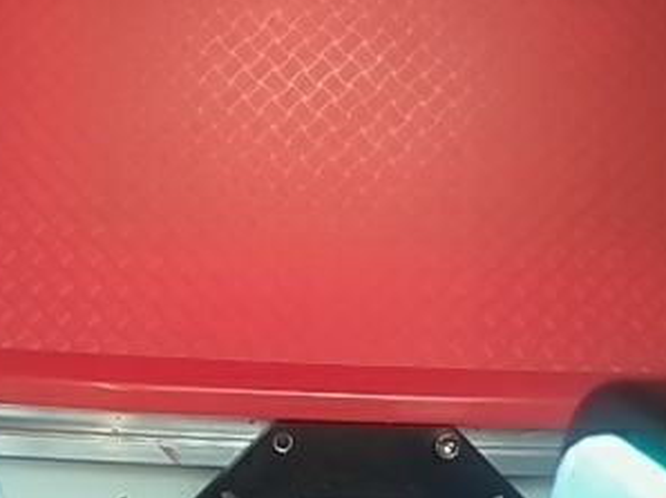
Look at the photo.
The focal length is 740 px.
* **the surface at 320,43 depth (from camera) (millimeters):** 291
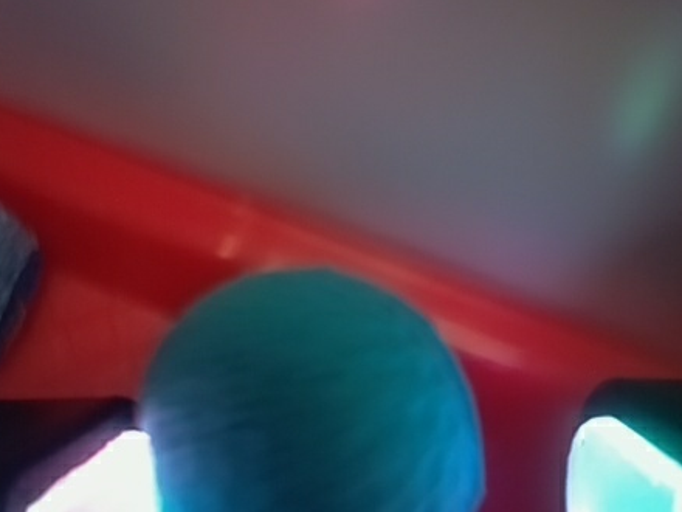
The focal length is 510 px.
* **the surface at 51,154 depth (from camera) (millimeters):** 87
